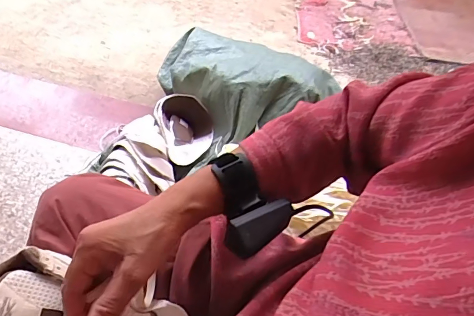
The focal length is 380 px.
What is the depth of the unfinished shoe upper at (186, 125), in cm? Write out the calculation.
Edge pixels: (182, 94), (182, 166)
True span: about 18.6 cm
Span in pixels = 166 - 94 = 72 px
Depth = focal length * true span / span in pixels = 380 * 18.6 / 72 = 98.2 cm
